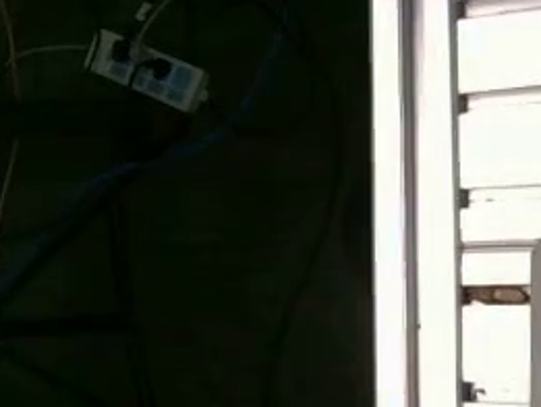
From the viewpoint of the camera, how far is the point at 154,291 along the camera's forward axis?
3.923ft

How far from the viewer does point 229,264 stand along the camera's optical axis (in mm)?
1161

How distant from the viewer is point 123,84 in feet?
4.109

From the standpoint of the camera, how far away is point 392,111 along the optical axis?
1.006 ft

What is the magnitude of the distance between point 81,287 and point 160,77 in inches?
13.19

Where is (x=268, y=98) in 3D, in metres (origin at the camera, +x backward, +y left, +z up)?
(-1.171, 0.004, 0.145)

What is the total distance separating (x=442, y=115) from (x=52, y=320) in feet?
3.423

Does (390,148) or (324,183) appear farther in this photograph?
(324,183)

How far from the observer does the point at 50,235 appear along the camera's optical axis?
125.5cm

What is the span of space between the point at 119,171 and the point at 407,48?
37.96 inches

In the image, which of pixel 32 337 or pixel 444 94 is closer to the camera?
pixel 444 94

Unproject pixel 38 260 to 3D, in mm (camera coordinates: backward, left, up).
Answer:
(-1259, 359, -88)

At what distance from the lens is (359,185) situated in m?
1.113

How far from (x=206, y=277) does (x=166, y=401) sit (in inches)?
7.51

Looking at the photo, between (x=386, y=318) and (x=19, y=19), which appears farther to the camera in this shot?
(x=19, y=19)

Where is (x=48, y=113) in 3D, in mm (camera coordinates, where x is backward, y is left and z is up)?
(-1273, 342, 137)

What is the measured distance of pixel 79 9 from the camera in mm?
1293

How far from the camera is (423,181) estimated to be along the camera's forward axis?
30.3 cm

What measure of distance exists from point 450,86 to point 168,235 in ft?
3.027

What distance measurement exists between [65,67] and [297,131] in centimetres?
39.6

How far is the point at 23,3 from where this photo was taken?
132.6cm
